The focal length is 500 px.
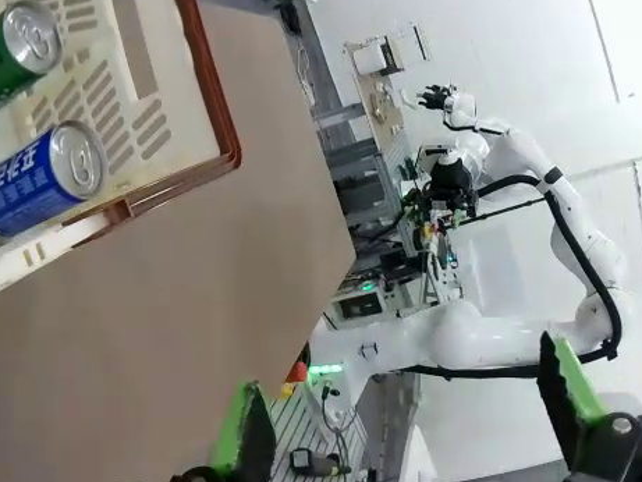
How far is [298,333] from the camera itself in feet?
2.76

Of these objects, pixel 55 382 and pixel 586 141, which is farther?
pixel 586 141

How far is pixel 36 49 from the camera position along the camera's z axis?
0.26m

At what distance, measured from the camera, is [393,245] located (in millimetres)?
2652

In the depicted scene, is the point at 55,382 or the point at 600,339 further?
the point at 600,339

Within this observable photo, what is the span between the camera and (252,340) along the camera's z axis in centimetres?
69.5

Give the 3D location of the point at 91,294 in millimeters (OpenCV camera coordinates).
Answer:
(-214, 49, 434)

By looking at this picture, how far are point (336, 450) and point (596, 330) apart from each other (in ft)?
2.09

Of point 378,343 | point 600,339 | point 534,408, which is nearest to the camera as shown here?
point 600,339

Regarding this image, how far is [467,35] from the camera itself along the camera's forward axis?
3.27 m

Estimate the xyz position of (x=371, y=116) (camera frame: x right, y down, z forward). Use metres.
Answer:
(0.236, -0.608, 2.384)

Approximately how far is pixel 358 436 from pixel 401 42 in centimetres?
220.2

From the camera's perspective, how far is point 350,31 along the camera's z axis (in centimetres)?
351.2

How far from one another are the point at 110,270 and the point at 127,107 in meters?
0.18

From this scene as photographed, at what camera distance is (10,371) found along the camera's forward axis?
0.33 m

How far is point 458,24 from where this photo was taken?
10.688 feet

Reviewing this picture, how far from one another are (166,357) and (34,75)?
0.34 metres
